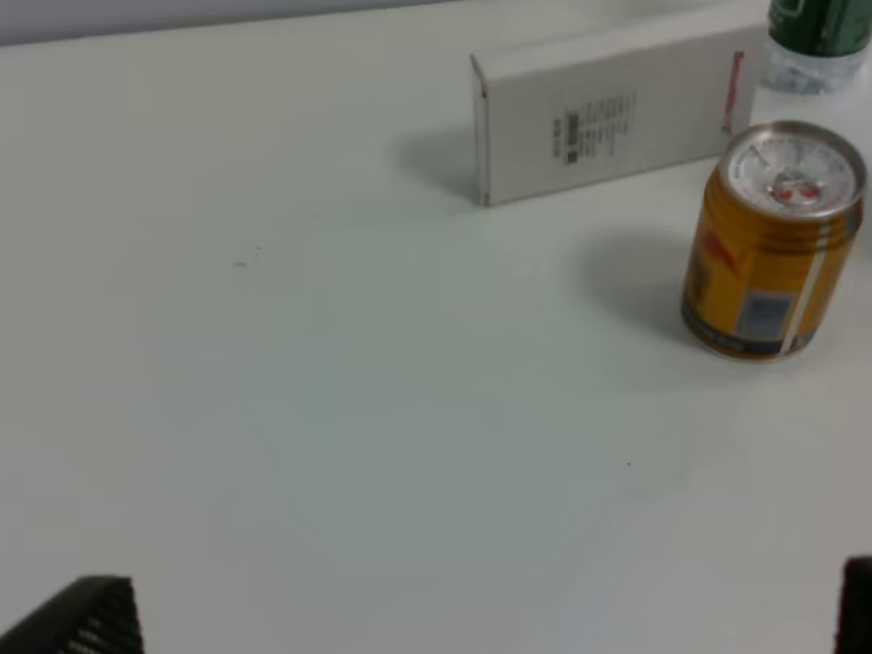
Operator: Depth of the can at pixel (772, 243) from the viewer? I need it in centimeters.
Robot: The camera is 38.9 cm from the can at pixel (772, 243).
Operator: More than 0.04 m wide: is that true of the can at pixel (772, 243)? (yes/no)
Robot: yes
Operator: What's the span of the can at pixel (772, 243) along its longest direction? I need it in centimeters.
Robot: close to 10.2 cm
